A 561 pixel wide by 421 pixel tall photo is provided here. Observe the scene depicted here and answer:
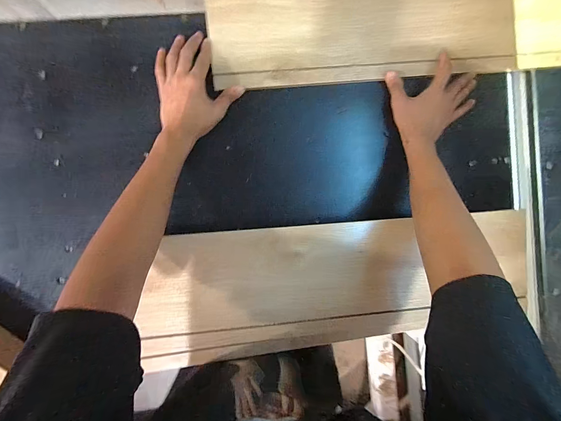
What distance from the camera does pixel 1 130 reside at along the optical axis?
439mm

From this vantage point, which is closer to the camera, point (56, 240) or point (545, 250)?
point (56, 240)

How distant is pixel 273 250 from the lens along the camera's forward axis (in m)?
0.434

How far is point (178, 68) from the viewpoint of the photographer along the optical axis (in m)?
0.431

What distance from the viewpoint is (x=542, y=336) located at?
1.809ft

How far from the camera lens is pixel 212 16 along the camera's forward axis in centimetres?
44.9

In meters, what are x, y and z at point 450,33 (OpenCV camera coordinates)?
(0.302, -0.315, 0.499)

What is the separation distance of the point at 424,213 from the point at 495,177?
9.83 inches

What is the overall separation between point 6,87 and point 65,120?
0.095 m

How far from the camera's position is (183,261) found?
421 mm

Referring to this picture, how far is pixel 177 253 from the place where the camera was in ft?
1.373

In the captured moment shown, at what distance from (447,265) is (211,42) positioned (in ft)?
1.566

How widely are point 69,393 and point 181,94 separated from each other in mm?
383

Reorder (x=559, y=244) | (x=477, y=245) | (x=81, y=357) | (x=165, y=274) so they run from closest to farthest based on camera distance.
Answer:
(x=81, y=357), (x=477, y=245), (x=165, y=274), (x=559, y=244)

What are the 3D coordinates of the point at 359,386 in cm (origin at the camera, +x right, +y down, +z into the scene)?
(40.7, 90.7, 144.1)

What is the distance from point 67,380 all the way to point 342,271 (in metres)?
0.357

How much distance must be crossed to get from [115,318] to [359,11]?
58.2cm

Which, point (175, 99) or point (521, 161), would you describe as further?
point (521, 161)

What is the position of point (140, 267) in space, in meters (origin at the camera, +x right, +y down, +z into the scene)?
(-0.174, 0.071, 0.350)

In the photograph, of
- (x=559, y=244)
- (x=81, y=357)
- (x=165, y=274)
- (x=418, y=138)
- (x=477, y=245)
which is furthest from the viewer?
(x=559, y=244)

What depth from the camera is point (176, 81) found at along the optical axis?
42.9cm

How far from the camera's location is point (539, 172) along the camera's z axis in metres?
0.538
